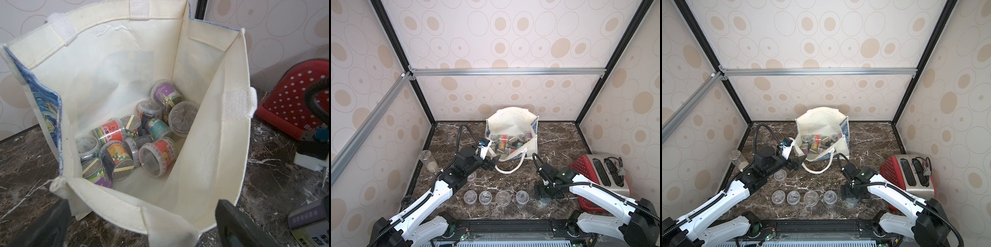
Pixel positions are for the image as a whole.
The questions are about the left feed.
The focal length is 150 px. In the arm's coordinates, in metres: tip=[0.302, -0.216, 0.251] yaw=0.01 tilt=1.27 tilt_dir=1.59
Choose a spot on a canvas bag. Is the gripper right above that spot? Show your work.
Canvas bag: pixel (115, 63)
Going straight down, the gripper lands at: (144, 218)
Offset right in the image ≈ -0.063 m
Offset up in the image ≈ 0.301 m
Image right, in the arm's axes = (cos(yaw), sin(yaw)) = (cos(0.01), sin(0.01)) = (1.000, 0.010)
Image up, in the arm's axes = (-sin(yaw), cos(yaw)) = (-0.010, 1.000)
Move = offset right × image right + offset up × image up = -0.063 × (1.000, 0.010) + 0.301 × (-0.010, 1.000) = (-0.066, 0.300) m
Target = tip + move = (0.302, -0.216) + (-0.066, 0.300) = (0.236, 0.084) m
Length of the move = √((-0.066)² + 0.300²) = 0.307 m
Lined up (within 0.02 m)? 0.307 ≥ 0.02, so no
